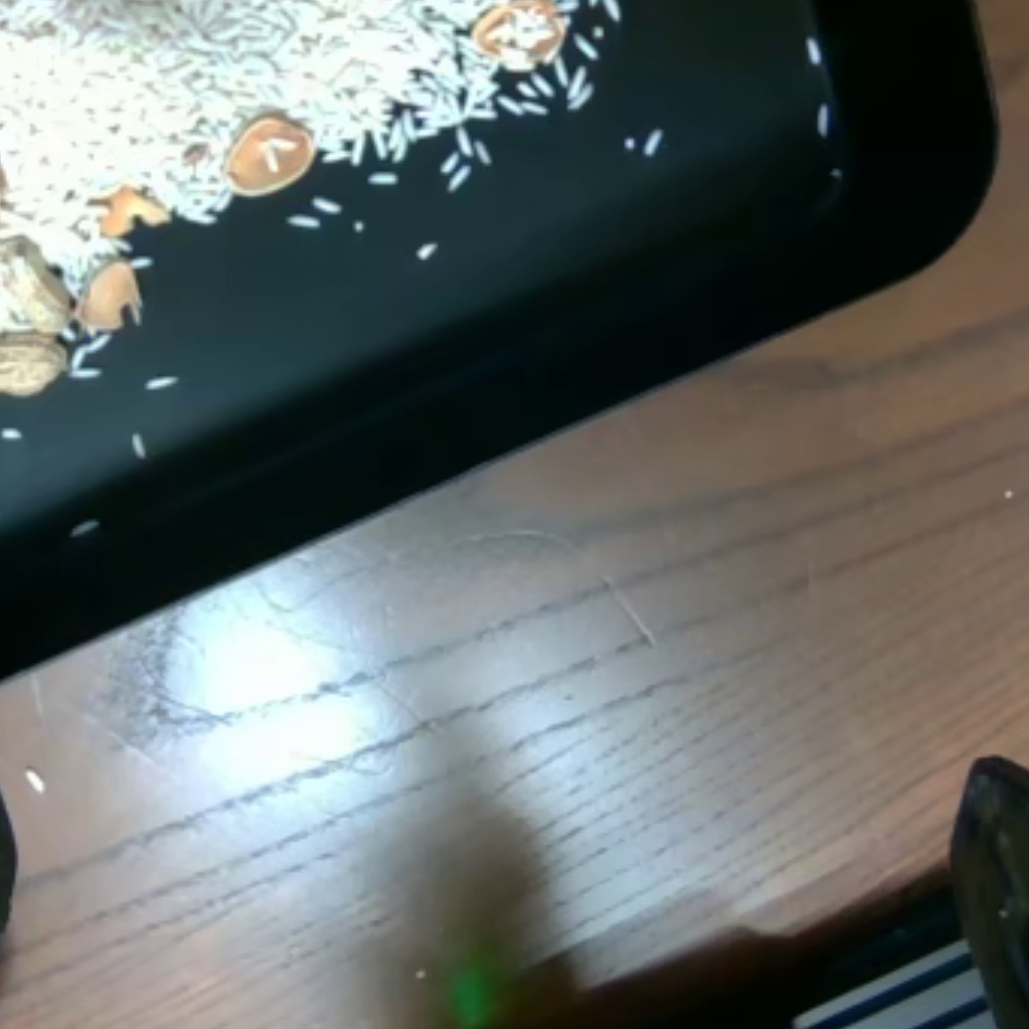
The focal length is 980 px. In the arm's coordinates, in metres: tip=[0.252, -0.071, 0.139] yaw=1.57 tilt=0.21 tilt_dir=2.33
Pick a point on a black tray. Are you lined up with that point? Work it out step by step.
Black tray: pixel (372, 363)
Spot straight below the gripper: (381, 502)
Error right in the image ≈ 0.001 m
Error up in the image ≈ 0.025 m
Image right, in the arm's axes = (cos(yaw), sin(yaw)) = (cos(1.57), sin(1.57)) = (0.001, 1.000)
Image up, in the arm's axes = (-sin(yaw), cos(yaw)) = (-1.000, 0.001)
Move = error right × image right + error up × image up = 0.001 × (0.001, 1.000) + 0.025 × (-1.000, 0.001) = (-0.025, 0.001) m
Goal = tip + move = (0.252, -0.071) + (-0.025, 0.001) = (0.227, -0.070) m
Distance to move = √((-0.025)² + 0.001²) = 0.025 m
Lined up (within 0.02 m)? 0.025 ≥ 0.02, so no
